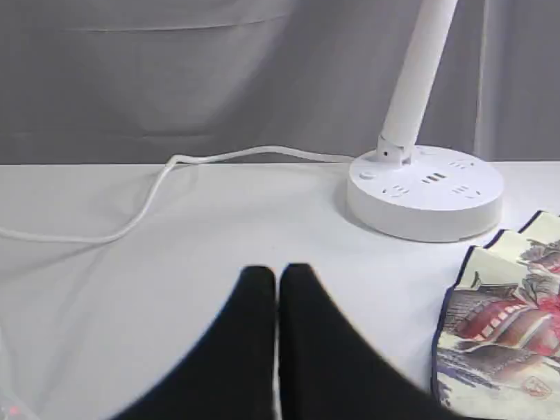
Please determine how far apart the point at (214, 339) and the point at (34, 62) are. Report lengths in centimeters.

150cm

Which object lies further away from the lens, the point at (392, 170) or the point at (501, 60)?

the point at (501, 60)

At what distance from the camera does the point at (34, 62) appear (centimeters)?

143cm

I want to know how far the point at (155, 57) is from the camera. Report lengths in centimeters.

142cm

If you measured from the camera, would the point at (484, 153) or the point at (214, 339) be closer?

the point at (214, 339)

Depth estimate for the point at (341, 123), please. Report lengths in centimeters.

145cm

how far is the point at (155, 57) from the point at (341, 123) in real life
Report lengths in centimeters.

46cm

